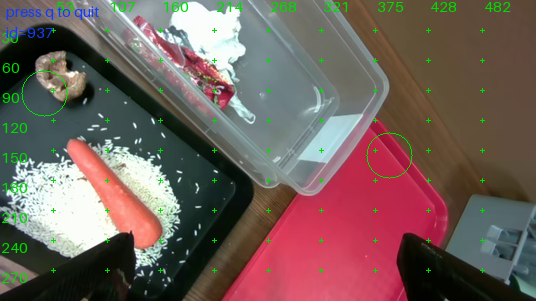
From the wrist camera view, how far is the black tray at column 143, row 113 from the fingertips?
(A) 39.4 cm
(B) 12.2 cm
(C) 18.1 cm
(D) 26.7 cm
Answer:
D
